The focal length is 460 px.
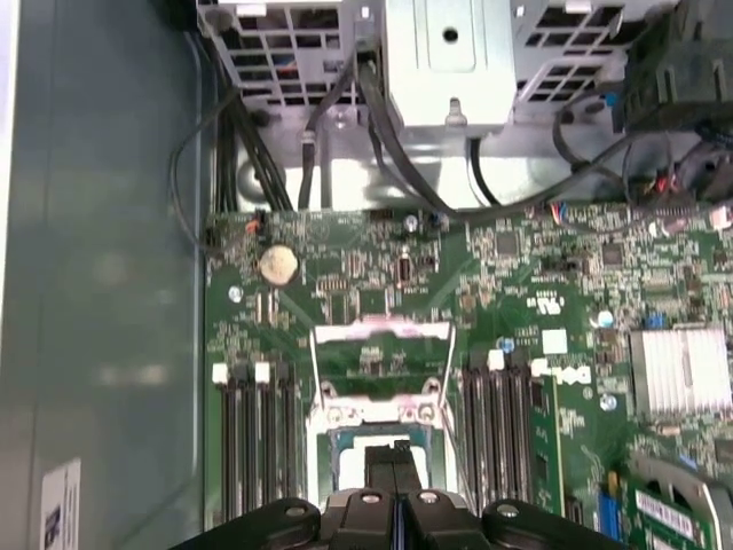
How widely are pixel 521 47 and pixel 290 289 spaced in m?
0.16

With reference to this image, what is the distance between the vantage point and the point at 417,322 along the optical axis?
0.24 meters

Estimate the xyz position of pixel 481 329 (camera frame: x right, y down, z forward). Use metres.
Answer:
(0.062, 0.026, 0.241)

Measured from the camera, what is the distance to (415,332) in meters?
0.24

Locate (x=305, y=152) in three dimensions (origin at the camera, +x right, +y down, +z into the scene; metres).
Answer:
(-0.034, -0.074, 0.265)

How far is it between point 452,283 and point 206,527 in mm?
177

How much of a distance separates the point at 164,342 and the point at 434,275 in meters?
0.14

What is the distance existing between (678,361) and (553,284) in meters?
0.07

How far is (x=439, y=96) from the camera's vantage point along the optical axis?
0.17m

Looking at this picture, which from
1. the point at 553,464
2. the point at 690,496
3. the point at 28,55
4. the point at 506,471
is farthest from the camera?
the point at 506,471

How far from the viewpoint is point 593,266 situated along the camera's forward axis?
0.25 metres

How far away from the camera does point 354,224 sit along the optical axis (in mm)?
247

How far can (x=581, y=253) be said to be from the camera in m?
0.25

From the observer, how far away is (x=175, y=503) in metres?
0.20

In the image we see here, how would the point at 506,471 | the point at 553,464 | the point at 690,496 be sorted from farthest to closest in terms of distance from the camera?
1. the point at 506,471
2. the point at 553,464
3. the point at 690,496

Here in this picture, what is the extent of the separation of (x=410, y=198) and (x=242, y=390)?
0.455ft

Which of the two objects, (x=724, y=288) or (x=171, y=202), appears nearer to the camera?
(x=171, y=202)

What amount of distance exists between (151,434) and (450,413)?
5.53 inches

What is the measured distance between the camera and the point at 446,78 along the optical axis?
0.17m

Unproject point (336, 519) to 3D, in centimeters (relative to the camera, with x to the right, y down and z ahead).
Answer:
(-0.6, 5.4, 10.1)

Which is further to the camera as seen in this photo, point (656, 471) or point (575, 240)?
point (575, 240)

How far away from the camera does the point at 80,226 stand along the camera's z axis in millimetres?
136
